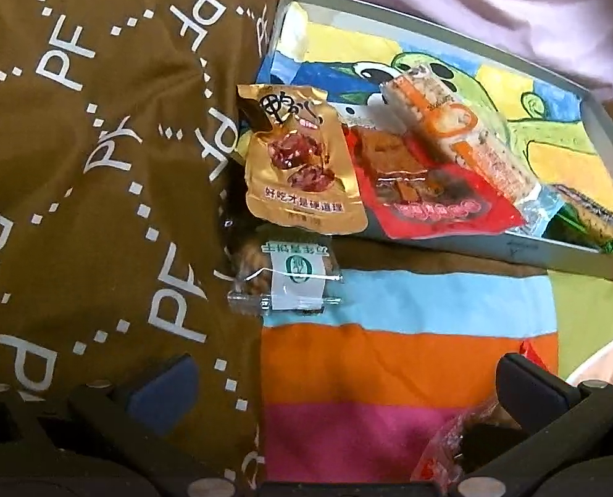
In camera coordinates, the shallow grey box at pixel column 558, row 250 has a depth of 26.4 cm.
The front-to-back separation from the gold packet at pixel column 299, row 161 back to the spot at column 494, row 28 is 20.4 cm.
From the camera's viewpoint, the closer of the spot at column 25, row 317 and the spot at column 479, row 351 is the spot at column 25, row 317.
